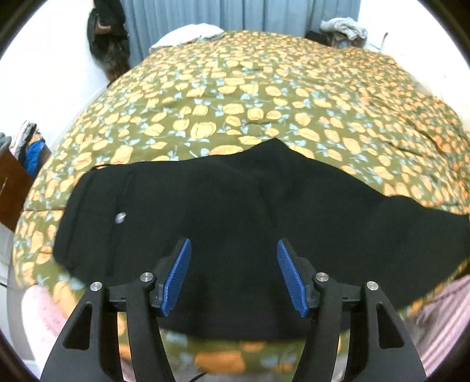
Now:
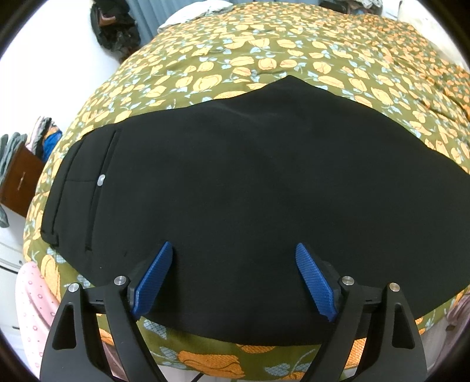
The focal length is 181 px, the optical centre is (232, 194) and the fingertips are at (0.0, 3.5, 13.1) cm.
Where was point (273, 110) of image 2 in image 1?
[260, 169]
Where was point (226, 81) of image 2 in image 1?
[219, 132]
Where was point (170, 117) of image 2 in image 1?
[178, 169]
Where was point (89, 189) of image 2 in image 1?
[107, 223]
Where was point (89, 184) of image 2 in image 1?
[106, 219]
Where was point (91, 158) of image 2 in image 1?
[105, 194]
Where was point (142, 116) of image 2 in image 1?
[154, 164]
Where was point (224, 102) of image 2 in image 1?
[222, 159]
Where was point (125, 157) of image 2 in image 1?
[142, 203]
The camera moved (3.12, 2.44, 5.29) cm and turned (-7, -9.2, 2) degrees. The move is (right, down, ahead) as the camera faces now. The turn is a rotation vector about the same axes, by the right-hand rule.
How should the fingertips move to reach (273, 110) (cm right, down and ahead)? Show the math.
Same point in image 1: (260, 169)
Lens distortion: too large to triangulate
Estimated depth ≈ 14.6 cm
Right of the camera ≈ 3.6 cm
Down from the camera ≈ -7.4 cm
Offset = (right, down, depth) - fingertips = (3.6, -7.4, 14.6) - (0.0, 3.5, 13.1) = (3.6, -10.9, 1.5) cm
Between the fingers? no
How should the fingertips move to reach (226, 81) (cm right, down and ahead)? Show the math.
Same point in image 1: (219, 132)
Lens distortion: too large to triangulate
Estimated depth ≈ 23.7 cm
Right of the camera ≈ -1.0 cm
Down from the camera ≈ -17.0 cm
Offset = (right, down, depth) - fingertips = (-1.0, -17.0, 23.7) - (0.0, 3.5, 13.1) = (-1.0, -20.5, 10.6) cm
Between the fingers? no
